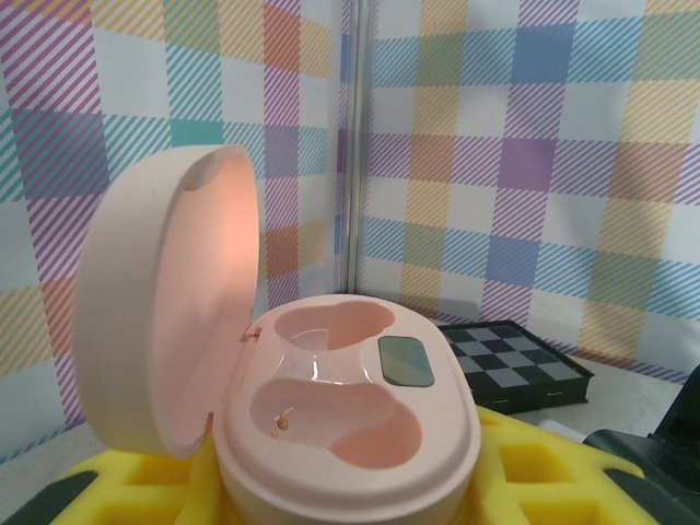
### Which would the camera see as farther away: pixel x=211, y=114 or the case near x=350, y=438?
pixel x=211, y=114

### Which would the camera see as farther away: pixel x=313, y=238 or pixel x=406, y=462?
pixel x=313, y=238

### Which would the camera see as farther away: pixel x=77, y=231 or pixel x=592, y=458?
pixel x=77, y=231

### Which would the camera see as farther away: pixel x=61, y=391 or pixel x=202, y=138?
pixel x=202, y=138

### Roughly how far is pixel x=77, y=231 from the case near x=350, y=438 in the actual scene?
20.2 in

